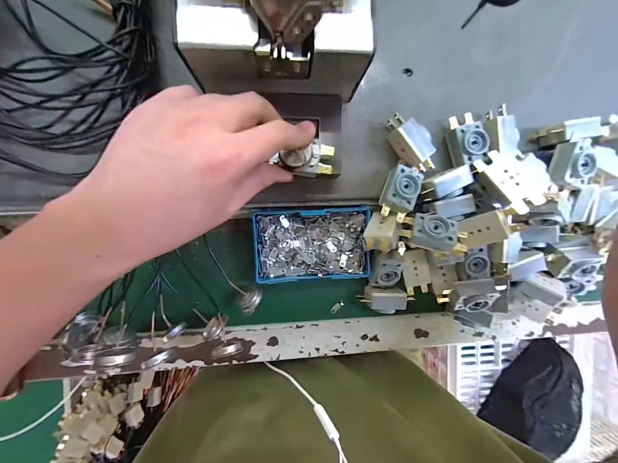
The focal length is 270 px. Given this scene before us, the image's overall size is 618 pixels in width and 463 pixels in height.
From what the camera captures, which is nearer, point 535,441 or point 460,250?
point 460,250

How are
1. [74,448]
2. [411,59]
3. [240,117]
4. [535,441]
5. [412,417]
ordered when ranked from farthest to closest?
[74,448] > [535,441] > [411,59] > [412,417] > [240,117]

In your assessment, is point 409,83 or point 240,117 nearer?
point 240,117

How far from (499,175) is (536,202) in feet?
0.117

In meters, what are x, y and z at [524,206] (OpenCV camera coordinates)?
(0.179, -0.021, 0.224)

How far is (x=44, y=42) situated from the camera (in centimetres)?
23.5

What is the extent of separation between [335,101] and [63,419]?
0.850 m

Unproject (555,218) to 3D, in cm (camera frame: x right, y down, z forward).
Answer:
(22.3, -1.2, 24.5)

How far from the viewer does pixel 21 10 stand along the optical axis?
0.234 metres

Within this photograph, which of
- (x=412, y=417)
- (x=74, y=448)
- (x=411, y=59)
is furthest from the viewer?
(x=74, y=448)

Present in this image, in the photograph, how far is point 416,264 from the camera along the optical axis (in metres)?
0.281

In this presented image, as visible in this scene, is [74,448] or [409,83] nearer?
[409,83]

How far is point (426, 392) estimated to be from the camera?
259mm

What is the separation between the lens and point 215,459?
8.86 inches

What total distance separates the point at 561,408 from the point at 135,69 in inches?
30.79

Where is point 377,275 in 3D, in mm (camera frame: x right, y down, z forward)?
(69, 44, 273)

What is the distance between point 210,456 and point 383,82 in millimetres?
370

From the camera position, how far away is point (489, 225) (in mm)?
240

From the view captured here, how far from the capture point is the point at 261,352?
290mm

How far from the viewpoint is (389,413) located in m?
0.244

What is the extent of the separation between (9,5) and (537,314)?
1.896 ft

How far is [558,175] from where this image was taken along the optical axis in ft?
0.809

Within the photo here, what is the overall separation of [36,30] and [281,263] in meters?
0.298
